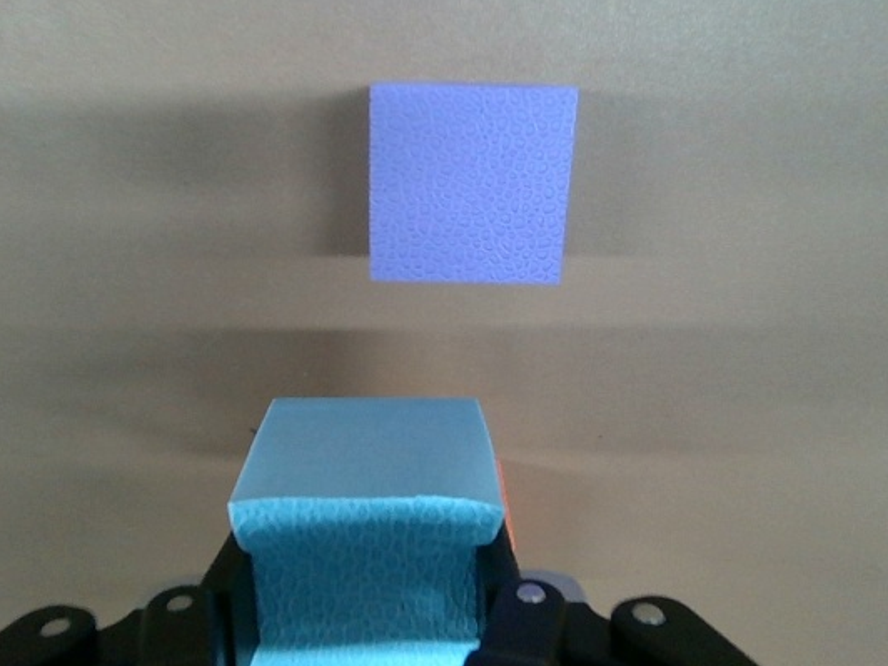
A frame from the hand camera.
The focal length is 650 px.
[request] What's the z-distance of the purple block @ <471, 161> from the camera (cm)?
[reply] About 18.3 centimeters.
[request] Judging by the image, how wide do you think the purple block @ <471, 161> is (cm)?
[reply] 5.7 centimeters, roughly.
